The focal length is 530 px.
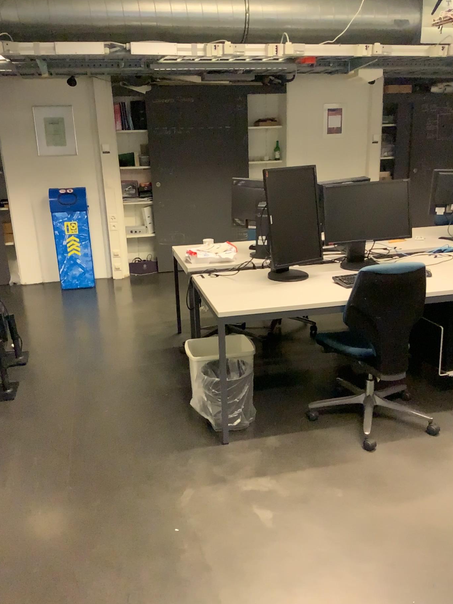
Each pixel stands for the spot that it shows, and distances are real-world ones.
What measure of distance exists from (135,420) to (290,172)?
5.46 feet

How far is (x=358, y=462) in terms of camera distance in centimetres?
257

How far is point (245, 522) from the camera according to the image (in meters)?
2.20

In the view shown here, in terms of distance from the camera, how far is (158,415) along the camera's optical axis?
3089 mm

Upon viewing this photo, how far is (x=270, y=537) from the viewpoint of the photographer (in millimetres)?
2106

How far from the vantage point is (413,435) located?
280cm

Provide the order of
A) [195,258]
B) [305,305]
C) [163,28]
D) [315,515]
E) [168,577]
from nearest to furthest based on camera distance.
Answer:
[168,577]
[315,515]
[305,305]
[195,258]
[163,28]

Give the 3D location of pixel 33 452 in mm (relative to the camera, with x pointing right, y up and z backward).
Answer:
(-997, -778, -2751)

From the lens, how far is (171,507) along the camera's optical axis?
7.56 ft

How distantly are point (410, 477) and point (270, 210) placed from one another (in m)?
1.52

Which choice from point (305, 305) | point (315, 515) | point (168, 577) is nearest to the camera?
point (168, 577)

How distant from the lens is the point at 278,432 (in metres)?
2.88

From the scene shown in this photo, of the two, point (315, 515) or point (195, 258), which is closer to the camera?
point (315, 515)

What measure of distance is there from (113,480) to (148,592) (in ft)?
2.33

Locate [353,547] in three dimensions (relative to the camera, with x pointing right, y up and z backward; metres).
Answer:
(0.49, -0.94, -2.04)

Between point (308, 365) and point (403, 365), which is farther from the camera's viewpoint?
point (308, 365)

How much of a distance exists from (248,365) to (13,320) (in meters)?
2.30

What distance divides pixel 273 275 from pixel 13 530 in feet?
5.96

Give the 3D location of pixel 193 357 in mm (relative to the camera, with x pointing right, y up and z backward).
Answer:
(-195, -328, -3124)

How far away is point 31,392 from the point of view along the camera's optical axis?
134 inches

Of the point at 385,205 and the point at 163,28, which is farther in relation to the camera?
the point at 163,28

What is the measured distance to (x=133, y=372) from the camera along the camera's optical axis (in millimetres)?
3664

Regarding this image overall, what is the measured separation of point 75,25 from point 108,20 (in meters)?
0.25
